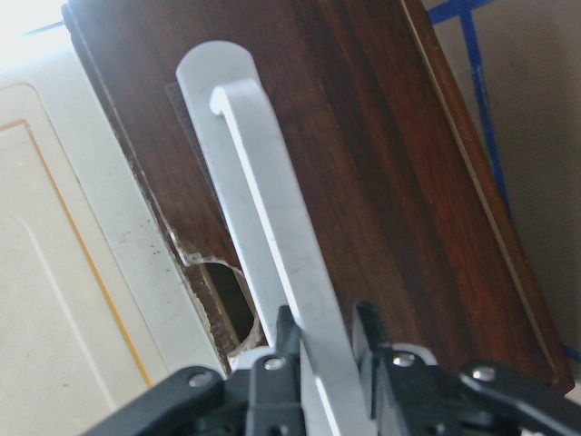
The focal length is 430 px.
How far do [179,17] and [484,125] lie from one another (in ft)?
0.637

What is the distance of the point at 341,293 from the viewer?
10.07 inches

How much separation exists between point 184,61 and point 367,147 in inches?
5.41

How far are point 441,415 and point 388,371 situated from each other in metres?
0.026

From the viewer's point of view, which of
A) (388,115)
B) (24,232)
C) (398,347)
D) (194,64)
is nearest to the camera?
(398,347)

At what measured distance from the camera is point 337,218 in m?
0.256

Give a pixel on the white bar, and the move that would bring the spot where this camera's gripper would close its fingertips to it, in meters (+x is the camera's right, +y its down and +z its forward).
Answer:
(264,181), offset (-0.022, -0.050, -0.026)

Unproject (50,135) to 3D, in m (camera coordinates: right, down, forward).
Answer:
(-0.136, -0.044, 0.232)

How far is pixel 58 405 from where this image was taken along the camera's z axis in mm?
231

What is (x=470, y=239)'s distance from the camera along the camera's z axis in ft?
0.901

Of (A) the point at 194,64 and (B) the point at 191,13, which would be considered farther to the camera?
(B) the point at 191,13

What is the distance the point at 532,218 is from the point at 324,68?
0.521 ft

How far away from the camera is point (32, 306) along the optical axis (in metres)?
0.228

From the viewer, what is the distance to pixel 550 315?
28.6 centimetres

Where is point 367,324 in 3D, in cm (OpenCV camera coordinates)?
(2.2, 3.4, 13.4)

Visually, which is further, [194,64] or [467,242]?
[467,242]

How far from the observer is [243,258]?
156 millimetres

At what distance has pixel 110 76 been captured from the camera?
230 mm
